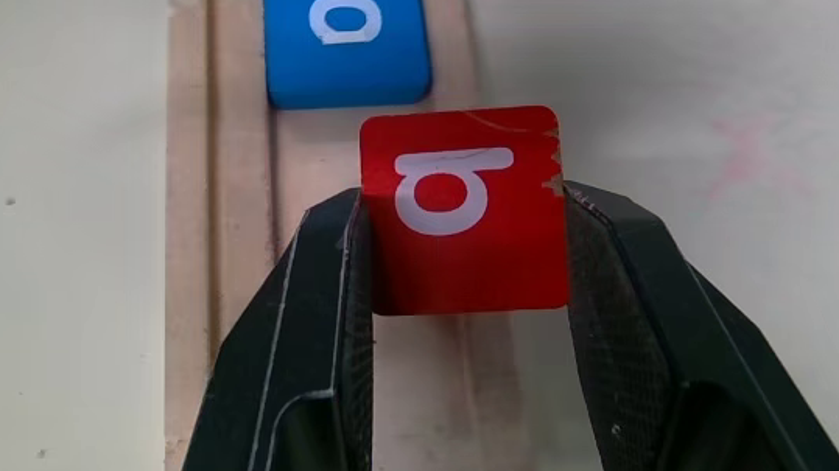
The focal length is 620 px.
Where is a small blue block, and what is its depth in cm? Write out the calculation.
Position in the image: (346, 42)
Edges: (266, 32), (424, 26)
Span in the image = √((424 - 266)² + (32 - 26)²) = 158 px
True span ≈ 3.5 cm
Distance from the camera = focal length · true span / span in the image = 620 · 3.5 / 158 = 13.7 cm
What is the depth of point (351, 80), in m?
0.132
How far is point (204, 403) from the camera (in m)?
0.060
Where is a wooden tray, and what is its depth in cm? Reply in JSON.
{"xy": [249, 165], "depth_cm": 13.2}
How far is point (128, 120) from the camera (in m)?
0.136
